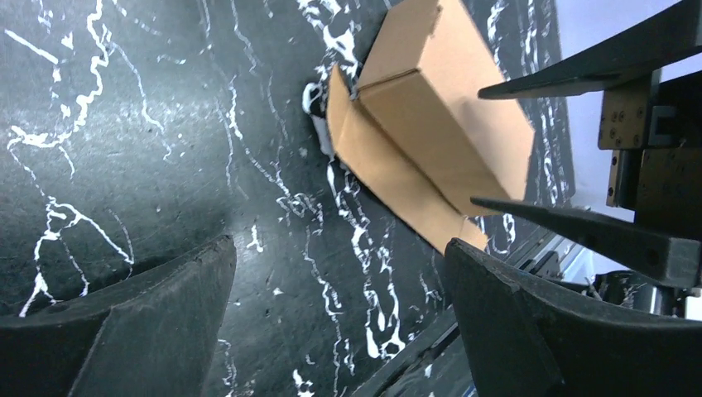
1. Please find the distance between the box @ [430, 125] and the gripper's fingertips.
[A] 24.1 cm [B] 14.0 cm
[B] 14.0 cm
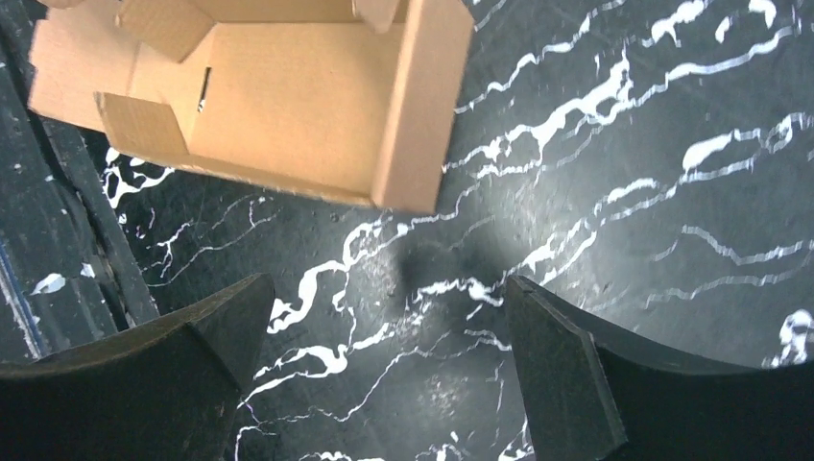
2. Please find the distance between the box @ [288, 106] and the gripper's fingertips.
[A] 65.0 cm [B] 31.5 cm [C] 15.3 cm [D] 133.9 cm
[C] 15.3 cm
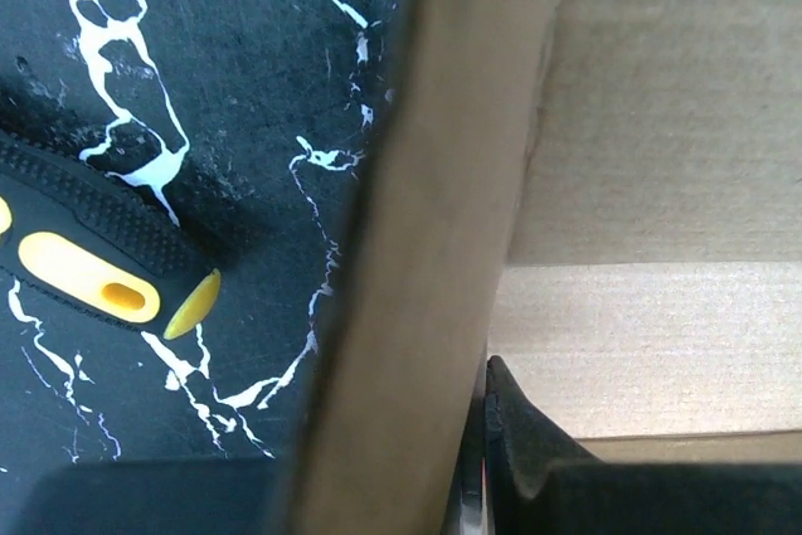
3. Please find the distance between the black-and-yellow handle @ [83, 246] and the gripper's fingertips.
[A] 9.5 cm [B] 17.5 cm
[A] 9.5 cm
